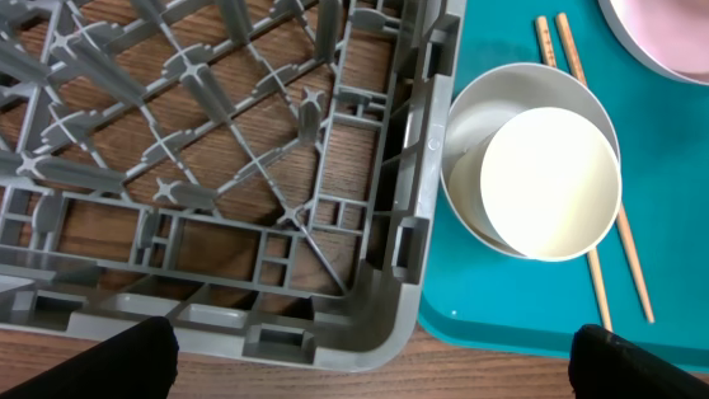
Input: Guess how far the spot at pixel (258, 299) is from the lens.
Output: Approx. 24.2 cm
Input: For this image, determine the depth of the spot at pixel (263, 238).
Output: Approx. 25.4 cm
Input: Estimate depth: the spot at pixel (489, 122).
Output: Approx. 28.2 cm
